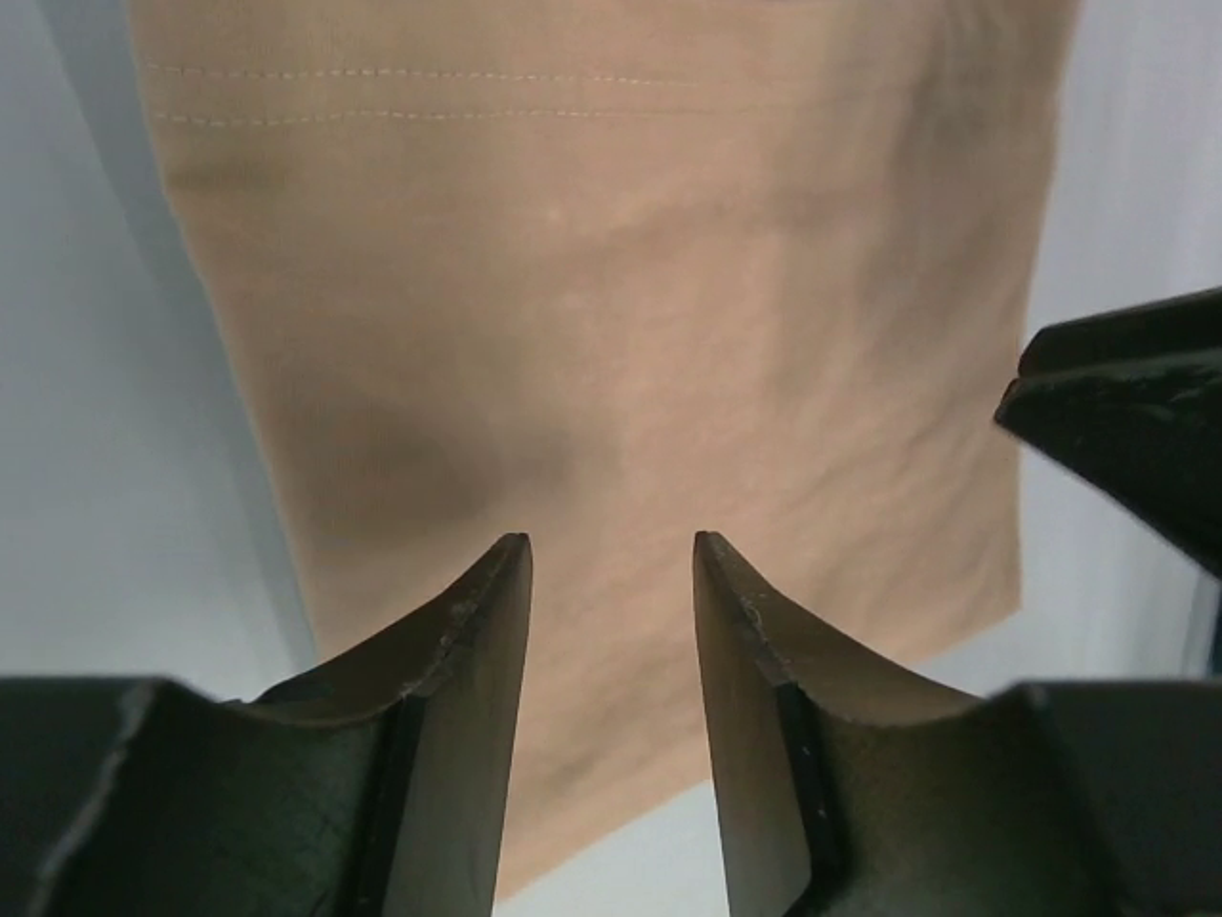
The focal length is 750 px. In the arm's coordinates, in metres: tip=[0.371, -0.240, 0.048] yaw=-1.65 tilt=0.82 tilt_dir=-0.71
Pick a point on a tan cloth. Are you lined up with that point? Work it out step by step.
Tan cloth: at (608, 277)
Going straight down, the gripper lands at: (539, 514)
Offset right in the picture ~ 0.018 m
Offset up in the picture ~ 0.054 m
Picture right, in the arm's axes = (cos(yaw), sin(yaw)) = (cos(-1.65), sin(-1.65)) = (-0.079, -0.997)
Picture up, in the arm's axes = (-sin(yaw), cos(yaw)) = (0.997, -0.079)
Move = offset right * picture right + offset up * picture up = 0.018 * (-0.079, -0.997) + 0.054 * (0.997, -0.079) = (0.052, -0.022) m
Target = tip + move = (0.371, -0.240) + (0.052, -0.022) = (0.423, -0.262) m
Distance to move = sqrt(0.052**2 + (-0.022)**2) = 0.056 m
Lined up (within 0.02 m)? 0.056 >= 0.02, so no
